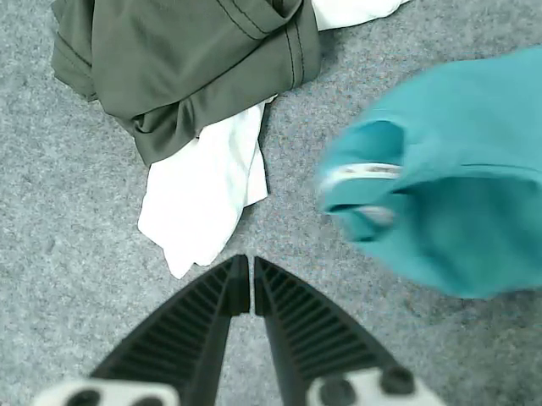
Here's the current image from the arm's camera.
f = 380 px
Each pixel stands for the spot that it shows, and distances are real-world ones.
- the point at (197, 92) distance from the point at (130, 194): 3.8 in
- distance camera to the point at (178, 39): 8.1 in
- the point at (142, 249) distance to camera: 10.7 in
- the point at (142, 249) distance from the point at (178, 39): 5.7 in
- depth at the point at (130, 194): 10.7 in
- the point at (81, 298) camera range: 10.9 in
- the point at (30, 364) camera range: 11.0 in
- camera-to-point at (346, 55) distance: 10.1 in
